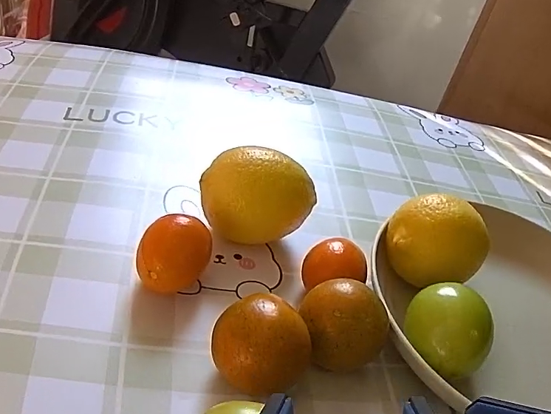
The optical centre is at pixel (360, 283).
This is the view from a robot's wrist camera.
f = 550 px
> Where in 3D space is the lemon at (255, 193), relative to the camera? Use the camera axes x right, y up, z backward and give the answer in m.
(-0.046, 0.043, -0.279)
